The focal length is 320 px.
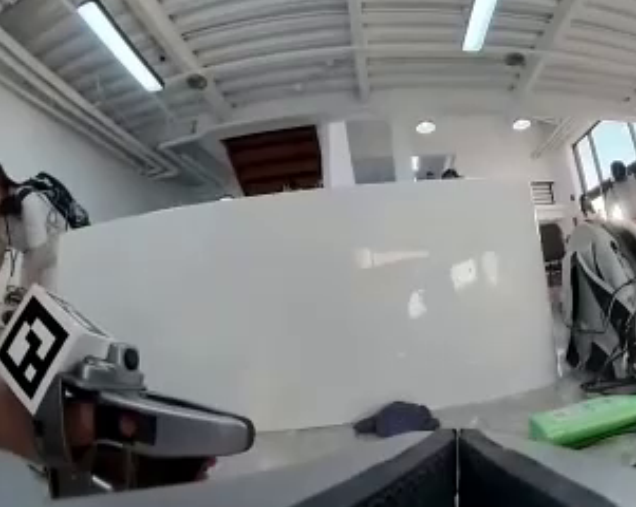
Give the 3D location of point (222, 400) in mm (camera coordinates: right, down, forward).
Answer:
(-243, 338, 766)

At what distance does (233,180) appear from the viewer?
5374 millimetres

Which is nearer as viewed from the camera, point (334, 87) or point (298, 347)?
point (298, 347)

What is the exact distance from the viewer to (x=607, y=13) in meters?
1.84

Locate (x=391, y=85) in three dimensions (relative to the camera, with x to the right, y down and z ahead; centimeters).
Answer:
(75.6, -203.3, 359.5)

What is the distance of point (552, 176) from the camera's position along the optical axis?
12.308 feet

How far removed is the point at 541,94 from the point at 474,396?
4.30 meters

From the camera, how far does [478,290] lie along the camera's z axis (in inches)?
27.15

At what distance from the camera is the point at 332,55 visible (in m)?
3.25

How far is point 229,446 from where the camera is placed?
0.830 feet

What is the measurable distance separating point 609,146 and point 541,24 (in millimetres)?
2910

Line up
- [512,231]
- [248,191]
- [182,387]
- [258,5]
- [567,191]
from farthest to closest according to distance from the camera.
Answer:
[248,191] → [567,191] → [258,5] → [182,387] → [512,231]

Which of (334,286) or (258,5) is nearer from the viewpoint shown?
(334,286)

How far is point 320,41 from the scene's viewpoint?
302.3cm

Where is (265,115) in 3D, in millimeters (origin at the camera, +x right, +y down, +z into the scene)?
(-699, -1633, 3929)

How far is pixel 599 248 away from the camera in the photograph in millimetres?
530

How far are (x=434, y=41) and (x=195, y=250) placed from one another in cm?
324.1

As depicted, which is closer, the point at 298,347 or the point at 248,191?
the point at 298,347

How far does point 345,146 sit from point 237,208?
3.60 m

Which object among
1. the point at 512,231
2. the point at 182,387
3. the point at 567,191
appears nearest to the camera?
the point at 512,231

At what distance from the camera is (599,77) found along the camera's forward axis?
2681mm

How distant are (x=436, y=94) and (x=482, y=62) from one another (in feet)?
2.23

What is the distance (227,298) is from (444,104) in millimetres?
3677
